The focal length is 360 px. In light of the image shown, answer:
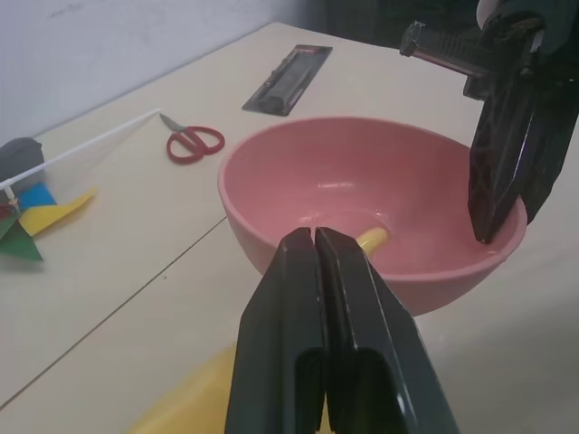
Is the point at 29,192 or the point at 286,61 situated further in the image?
the point at 286,61

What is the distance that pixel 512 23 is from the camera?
5.59 inches

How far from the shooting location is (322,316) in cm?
6.2

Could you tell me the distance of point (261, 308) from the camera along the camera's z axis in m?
0.066

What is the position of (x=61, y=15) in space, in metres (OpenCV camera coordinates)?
(-0.327, -0.295, 0.515)

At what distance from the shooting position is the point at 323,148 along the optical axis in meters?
0.217

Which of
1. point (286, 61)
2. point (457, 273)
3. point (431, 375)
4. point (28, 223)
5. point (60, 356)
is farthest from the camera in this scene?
point (286, 61)

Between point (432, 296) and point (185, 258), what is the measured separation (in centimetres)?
28.4

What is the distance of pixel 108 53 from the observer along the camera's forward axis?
58.6cm

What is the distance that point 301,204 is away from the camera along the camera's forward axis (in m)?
0.213

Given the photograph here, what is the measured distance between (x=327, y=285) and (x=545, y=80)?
0.125 meters

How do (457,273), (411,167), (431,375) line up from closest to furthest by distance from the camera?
(431,375) < (457,273) < (411,167)

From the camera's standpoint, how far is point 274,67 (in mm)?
680

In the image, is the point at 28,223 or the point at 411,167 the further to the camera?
the point at 28,223

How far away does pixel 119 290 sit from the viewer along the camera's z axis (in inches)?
13.45

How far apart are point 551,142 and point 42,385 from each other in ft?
1.223

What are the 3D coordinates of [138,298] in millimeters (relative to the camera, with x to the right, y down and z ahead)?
(-138, 76, 334)

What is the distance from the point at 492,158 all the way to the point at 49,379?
0.350m

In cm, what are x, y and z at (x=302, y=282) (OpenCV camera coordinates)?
(0.3, 1.2, 6.8)

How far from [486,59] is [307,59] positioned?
588mm

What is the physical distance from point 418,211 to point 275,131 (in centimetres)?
9.4

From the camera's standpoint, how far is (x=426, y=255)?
181 mm
